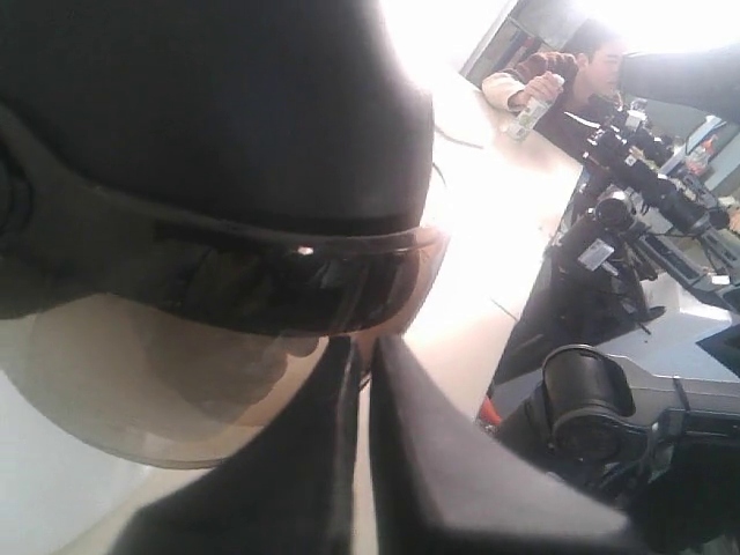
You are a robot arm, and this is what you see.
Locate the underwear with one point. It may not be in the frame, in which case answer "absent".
absent

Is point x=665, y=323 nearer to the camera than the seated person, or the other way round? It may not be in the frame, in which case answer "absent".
point x=665, y=323

